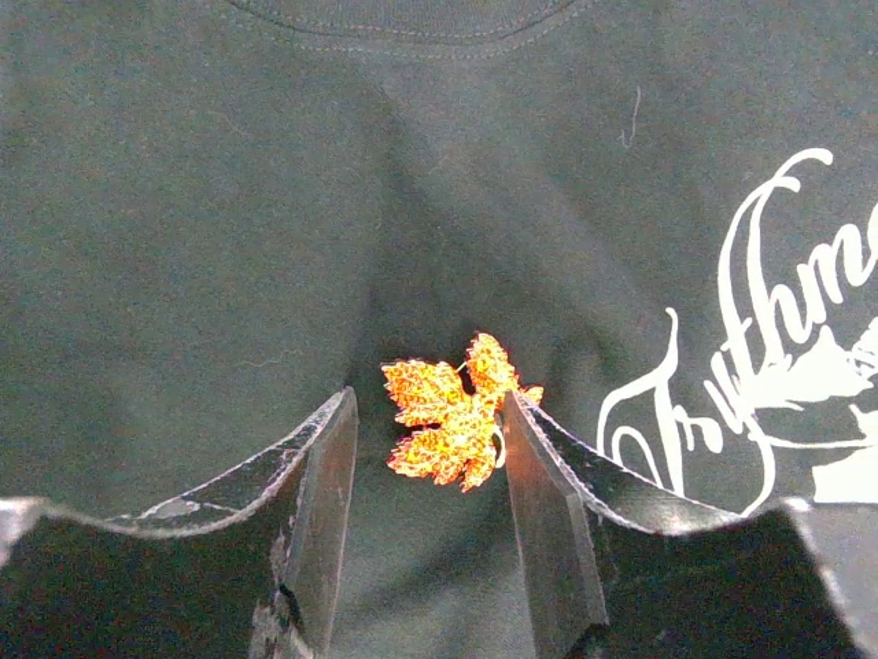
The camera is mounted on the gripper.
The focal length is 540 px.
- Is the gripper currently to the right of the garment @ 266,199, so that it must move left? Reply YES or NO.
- YES
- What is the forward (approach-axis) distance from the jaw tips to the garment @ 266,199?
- approximately 0.036 m
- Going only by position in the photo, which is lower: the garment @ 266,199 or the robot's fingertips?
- the robot's fingertips
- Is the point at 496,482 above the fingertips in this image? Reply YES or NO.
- NO
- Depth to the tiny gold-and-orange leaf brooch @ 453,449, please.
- approximately 0.142 m
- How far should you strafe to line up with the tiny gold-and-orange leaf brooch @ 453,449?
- right by 0.006 m
